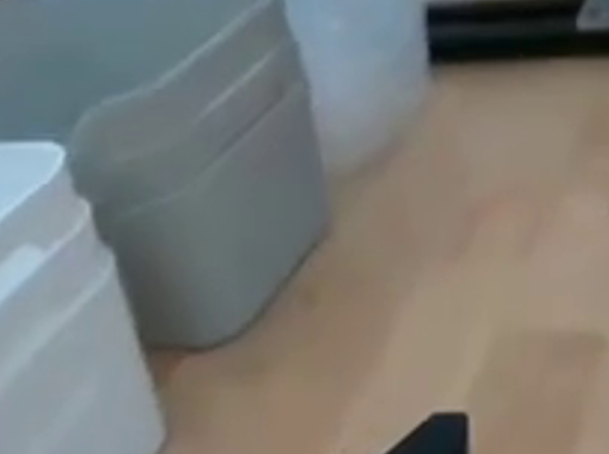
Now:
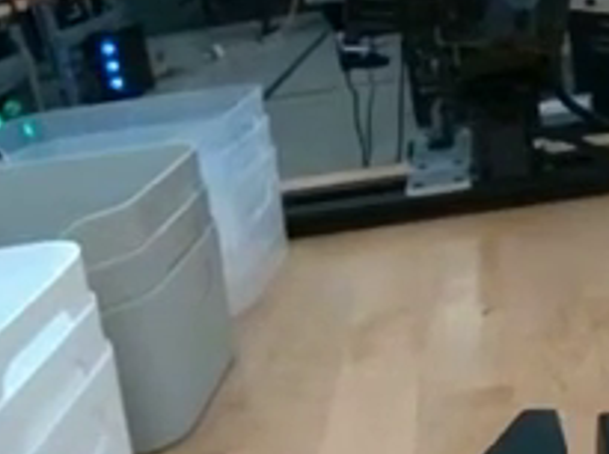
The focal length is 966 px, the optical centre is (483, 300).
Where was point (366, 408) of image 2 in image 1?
[435, 333]
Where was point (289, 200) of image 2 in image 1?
[440, 19]
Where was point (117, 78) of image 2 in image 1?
out of view
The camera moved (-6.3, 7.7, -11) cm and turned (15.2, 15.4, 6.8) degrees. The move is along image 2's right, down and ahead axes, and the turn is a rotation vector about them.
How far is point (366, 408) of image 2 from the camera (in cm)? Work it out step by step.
In image 1: (435, 333)
Lens distortion: small
Corrected for the turn = (435, 333) rotated by (-15.2, -15.4, -6.8) degrees = (176, 631)
Shift in y = 631 - 408 = 223 px
Pixels from centre = 631 - 300 = 331 px
Depth = (focal length * move down - pixels from centre * move ahead) / shift = (966 * 7.7 - 331 * (-11)) / 223 = (7438.2 - (-3641)) / 223 = 11079.2 / 223 = 49.7 cm
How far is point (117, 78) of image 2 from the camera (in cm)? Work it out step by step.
In image 1: out of view, so can't triangulate
Depth by eye: about 447.9 cm
